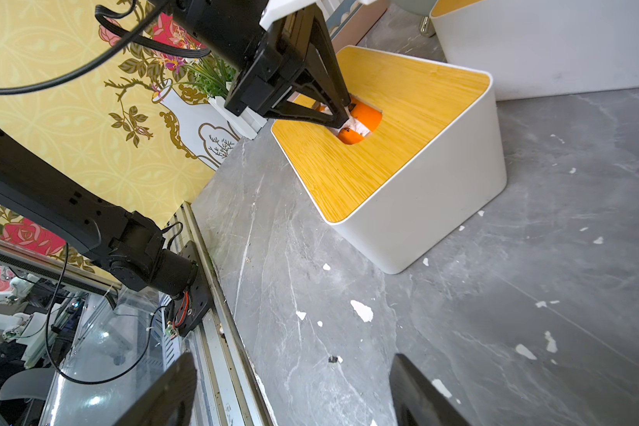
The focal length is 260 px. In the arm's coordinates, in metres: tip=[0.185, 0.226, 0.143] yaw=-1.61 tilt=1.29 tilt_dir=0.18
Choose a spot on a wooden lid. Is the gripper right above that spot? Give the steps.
Wooden lid: at (420, 92)
Spot straight below the gripper: (410, 418)
Offset right in the image: about 0.091 m
Offset up in the image: about 0.163 m
Image right, in the arm's axes = (cos(yaw), sin(yaw)) = (cos(-1.61), sin(-1.61)) = (-0.039, -0.999)
Image up, in the arm's axes = (-sin(yaw), cos(yaw)) = (0.999, -0.039)
Move = offset right * image right + offset up * image up = 0.091 * (-0.039, -0.999) + 0.163 * (0.999, -0.039) = (0.159, -0.097) m
Goal = tip + move = (0.185, 0.226) + (0.159, -0.097) = (0.344, 0.129) m
Length of the move = sqrt(0.159^2 + (-0.097)^2) = 0.186 m
Lined up (within 0.02 m)? 0.186 >= 0.02, so no
